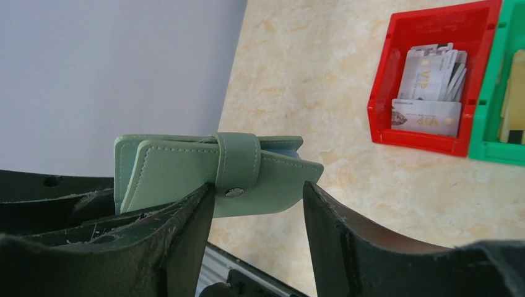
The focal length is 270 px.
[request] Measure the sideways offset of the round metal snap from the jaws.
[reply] 0.4 in left
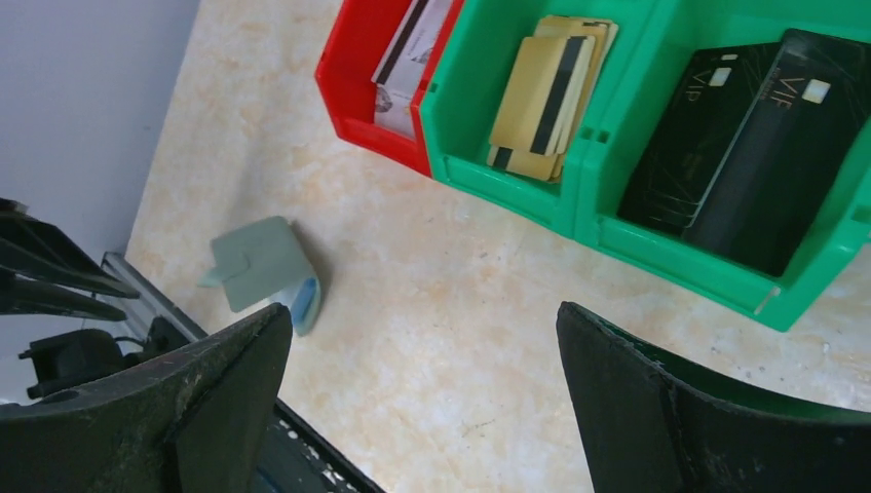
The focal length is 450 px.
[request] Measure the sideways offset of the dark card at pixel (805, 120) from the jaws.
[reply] 8.0 in right
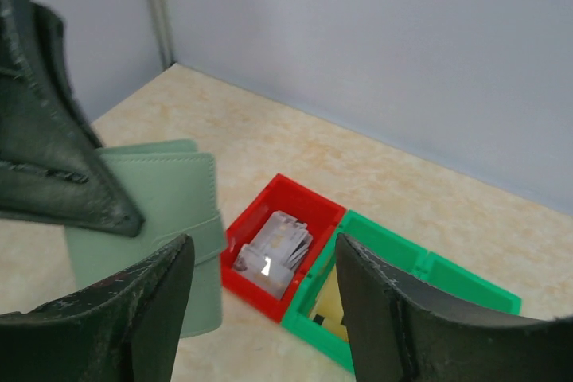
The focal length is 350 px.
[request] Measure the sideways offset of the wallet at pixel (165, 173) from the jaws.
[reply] 2.0 in left
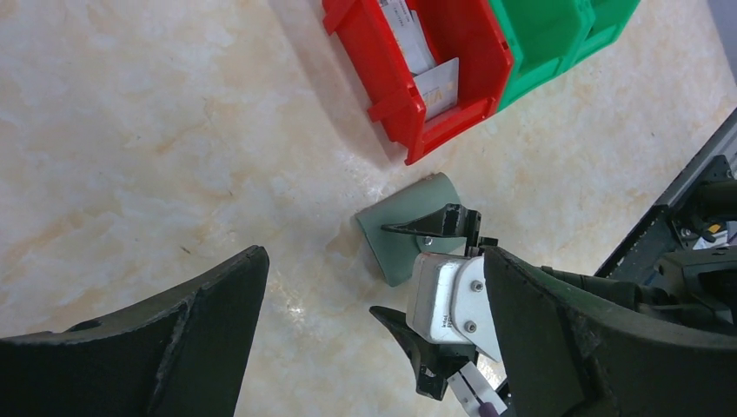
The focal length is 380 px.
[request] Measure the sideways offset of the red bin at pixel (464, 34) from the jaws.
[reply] 3.4 in right
